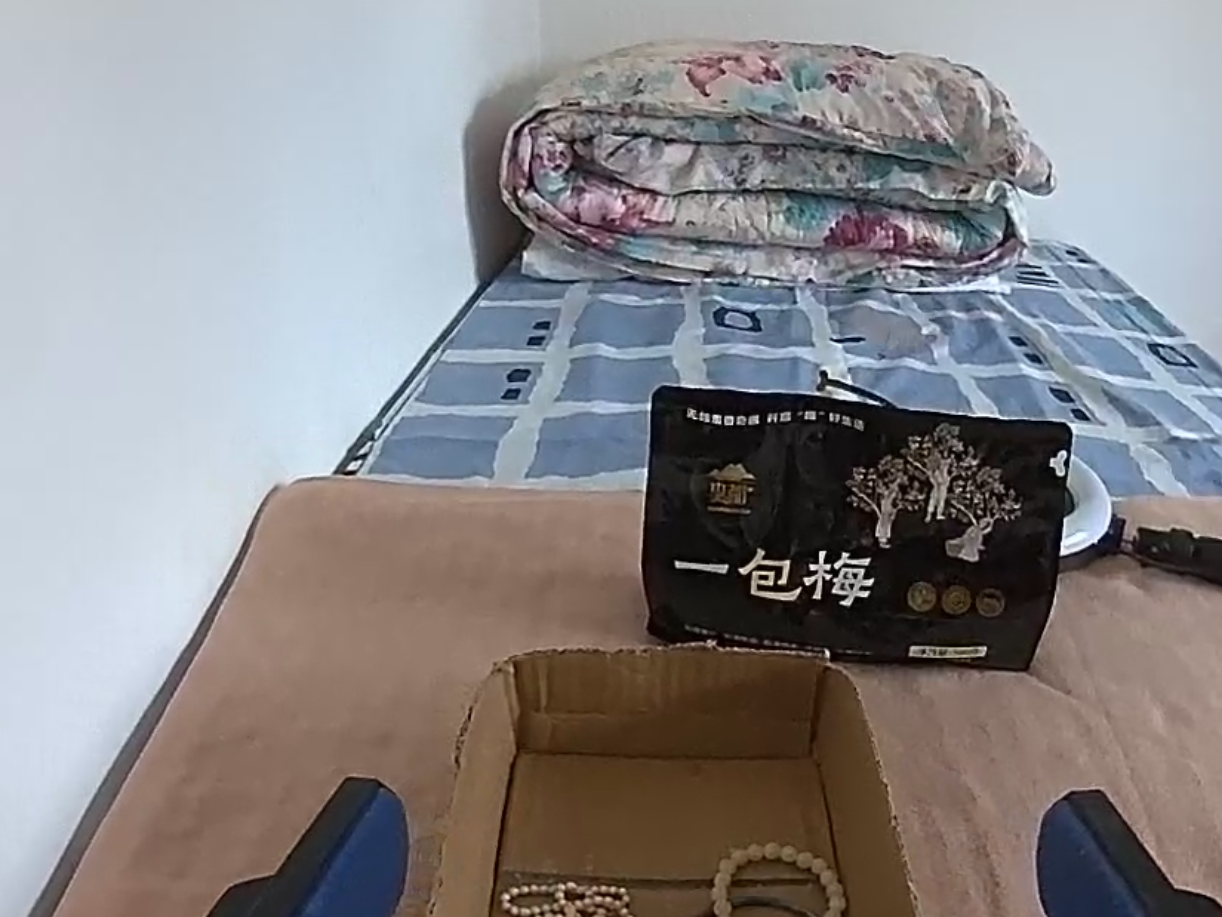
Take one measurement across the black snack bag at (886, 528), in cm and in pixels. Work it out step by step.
Actual size ≈ 24.3 cm
Edges: (644, 513), (1075, 540)
Apparent size = √((1075 - 644)² + (540 - 513)²) = 432 px
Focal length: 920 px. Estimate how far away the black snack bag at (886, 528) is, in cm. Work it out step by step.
Depth = focal length × actual size / apparent size = 920 × 24.3 / 432 = 51.8 cm
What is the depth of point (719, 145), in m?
1.114
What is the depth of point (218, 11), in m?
0.457
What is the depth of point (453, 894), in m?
0.324
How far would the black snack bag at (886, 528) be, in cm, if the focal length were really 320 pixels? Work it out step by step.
Depth = focal length × actual size / apparent size = 320 × 24.3 / 432 = 18.0 cm
